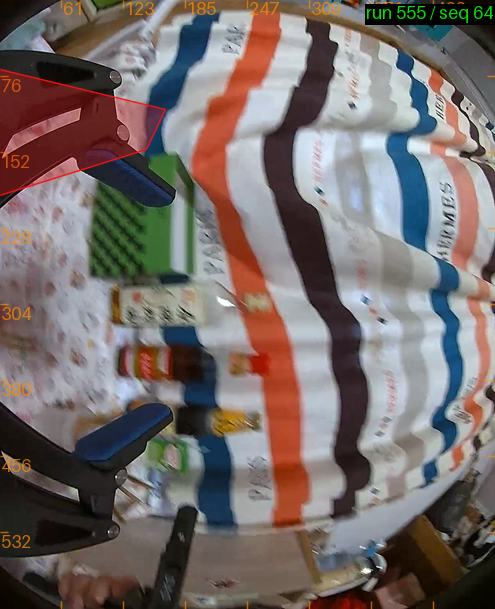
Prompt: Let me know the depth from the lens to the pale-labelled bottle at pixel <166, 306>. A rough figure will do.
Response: ~34 cm

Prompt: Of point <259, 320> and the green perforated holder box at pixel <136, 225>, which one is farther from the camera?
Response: Point <259, 320>

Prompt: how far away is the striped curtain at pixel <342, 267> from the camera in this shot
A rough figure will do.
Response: ~36 cm

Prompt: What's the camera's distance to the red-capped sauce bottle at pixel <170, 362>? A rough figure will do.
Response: ~35 cm

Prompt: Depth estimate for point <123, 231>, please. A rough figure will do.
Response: ~28 cm

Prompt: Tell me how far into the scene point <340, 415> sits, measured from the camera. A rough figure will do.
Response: ~36 cm

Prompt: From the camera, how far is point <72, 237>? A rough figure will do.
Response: ~30 cm

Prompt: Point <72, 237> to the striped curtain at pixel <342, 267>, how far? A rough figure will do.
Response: ~45 cm

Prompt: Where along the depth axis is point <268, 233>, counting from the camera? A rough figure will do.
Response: ~36 cm

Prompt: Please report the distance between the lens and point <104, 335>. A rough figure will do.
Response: ~32 cm

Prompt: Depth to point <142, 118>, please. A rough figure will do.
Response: ~31 cm

